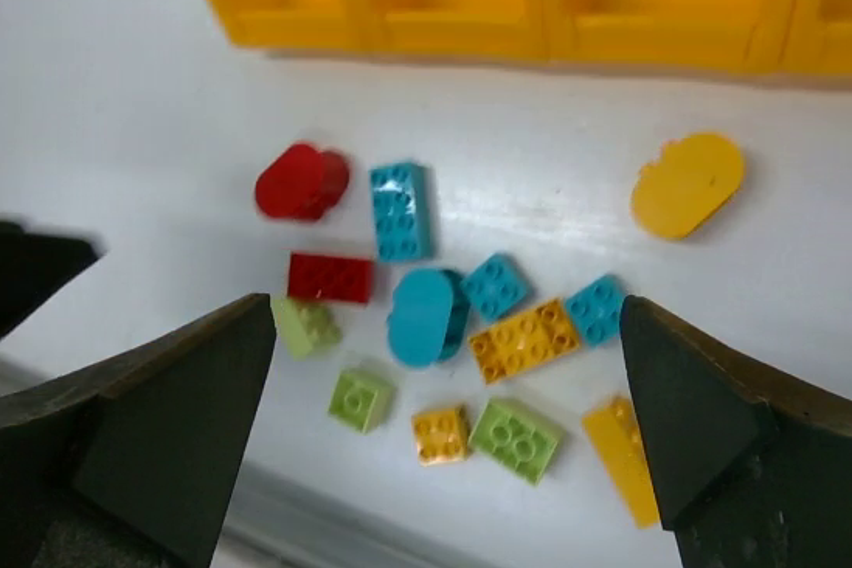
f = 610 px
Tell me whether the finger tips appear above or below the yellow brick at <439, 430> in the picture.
above
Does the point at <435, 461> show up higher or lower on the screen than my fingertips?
lower
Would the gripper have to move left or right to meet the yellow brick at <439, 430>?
left
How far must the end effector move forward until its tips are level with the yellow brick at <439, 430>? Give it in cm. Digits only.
6.6
